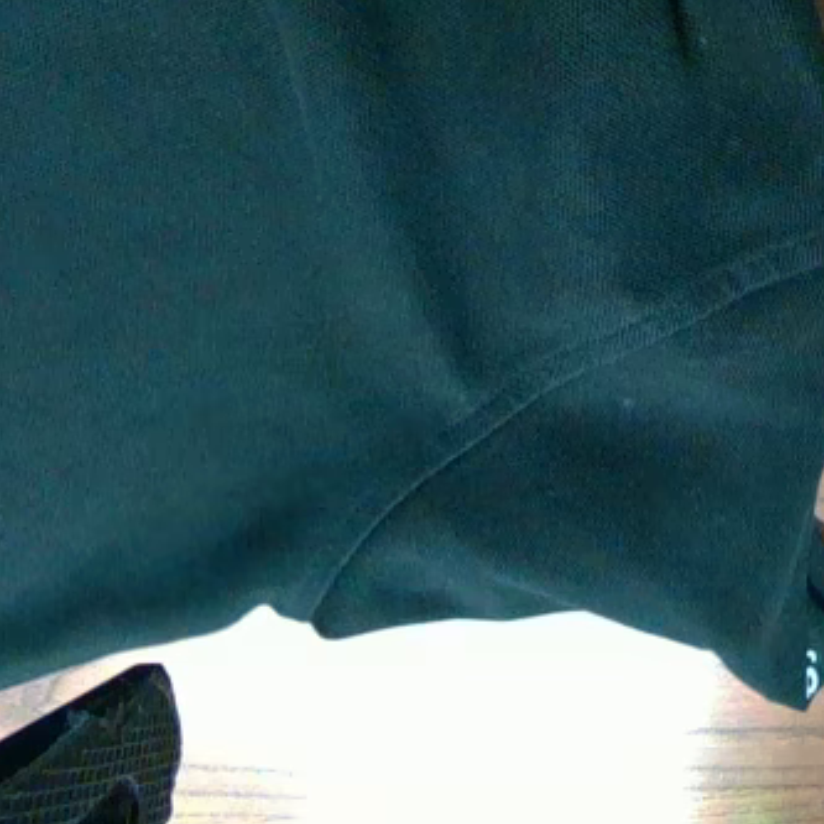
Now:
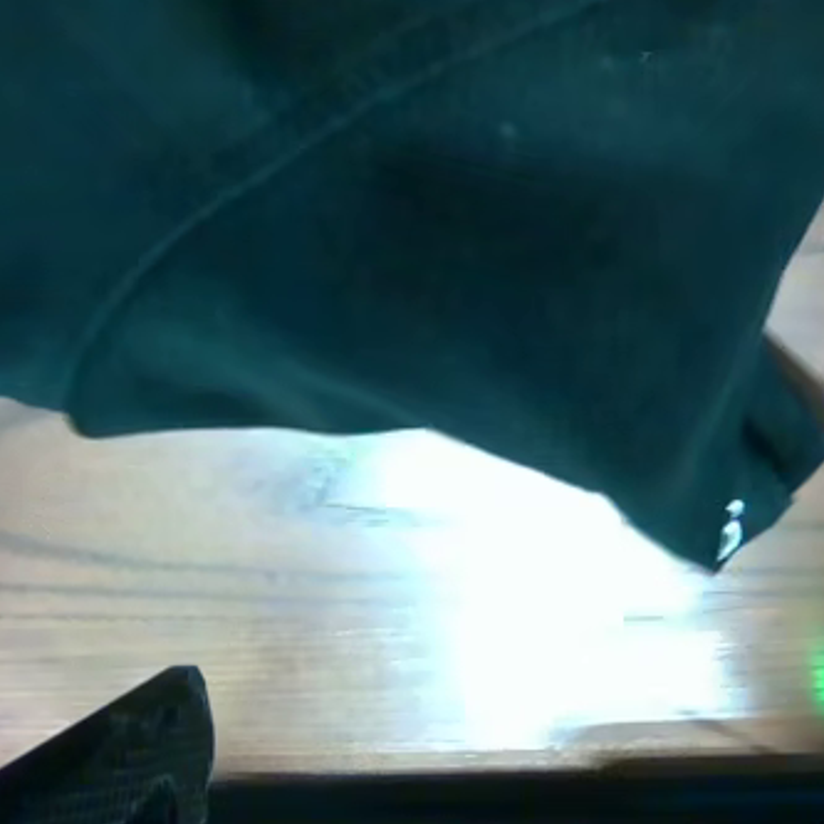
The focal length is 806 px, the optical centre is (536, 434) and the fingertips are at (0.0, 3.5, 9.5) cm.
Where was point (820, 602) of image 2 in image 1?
[771, 796]
